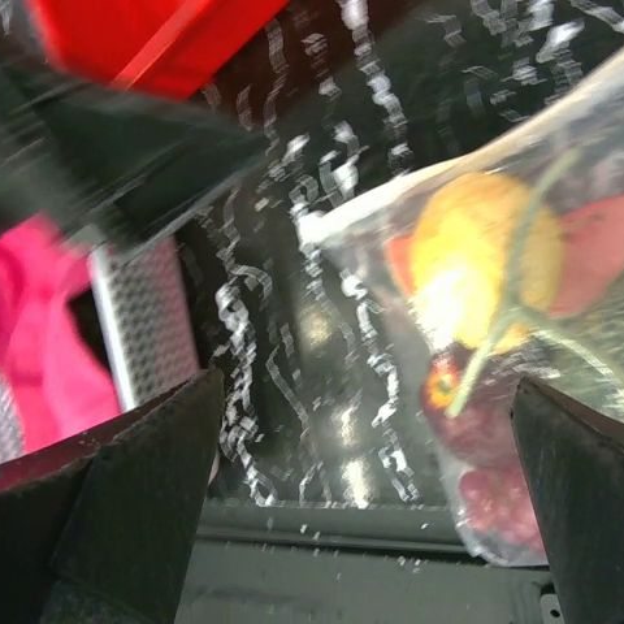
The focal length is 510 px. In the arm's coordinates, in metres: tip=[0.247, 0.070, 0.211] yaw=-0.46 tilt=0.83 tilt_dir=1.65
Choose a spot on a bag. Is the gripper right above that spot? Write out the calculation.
Bag: at (592, 254)
Where the gripper would land: (522, 297)
Gap right in the image ≈ 0.040 m
Gap up in the image ≈ 0.029 m
Image right, in the arm's axes = (cos(yaw), sin(yaw)) = (cos(-0.46), sin(-0.46)) = (0.896, -0.444)
Image up, in the arm's axes = (-sin(yaw), cos(yaw)) = (0.444, 0.896)
Move = gap right · image right + gap up · image up = 0.040 · (0.896, -0.444) + 0.029 · (0.444, 0.896) = (0.049, 0.008) m
Goal = tip + move = (0.247, 0.070) + (0.049, 0.008) = (0.296, 0.078) m
Length of the move = √(0.049² + 0.008²) = 0.050 m
Lined up (within 0.02 m)? 0.050 ≥ 0.02, so no
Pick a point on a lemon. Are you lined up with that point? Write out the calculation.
Lemon: at (462, 237)
Where the gripper would land: (522, 297)
Gap right in the image ≈ -0.005 m
Gap up in the image ≈ 0.040 m
Image right, in the arm's axes = (cos(yaw), sin(yaw)) = (cos(-0.46), sin(-0.46)) = (0.896, -0.444)
Image up, in the arm's axes = (-sin(yaw), cos(yaw)) = (0.444, 0.896)
Move = gap right · image right + gap up · image up = -0.005 · (0.896, -0.444) + 0.040 · (0.444, 0.896) = (0.013, 0.038) m
Goal = tip + move = (0.247, 0.070) + (0.013, 0.038) = (0.260, 0.108) m
Length of the move = √(0.013² + 0.038²) = 0.040 m
Lined up (within 0.02 m)? 0.040 ≥ 0.02, so no
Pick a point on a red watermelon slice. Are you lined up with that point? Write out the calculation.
Red watermelon slice: at (610, 230)
Where the gripper would land: (522, 297)
Gap right in the image ≈ 0.048 m
Gap up in the image ≈ 0.042 m
Image right, in the arm's axes = (cos(yaw), sin(yaw)) = (cos(-0.46), sin(-0.46)) = (0.896, -0.444)
Image up, in the arm's axes = (-sin(yaw), cos(yaw)) = (0.444, 0.896)
Move = gap right · image right + gap up · image up = 0.048 · (0.896, -0.444) + 0.042 · (0.444, 0.896) = (0.062, 0.016) m
Goal = tip + move = (0.247, 0.070) + (0.062, 0.016) = (0.309, 0.086) m
Length of the move = √(0.062² + 0.016²) = 0.064 m
Lined up (within 0.02 m)? 0.064 ≥ 0.02, so no
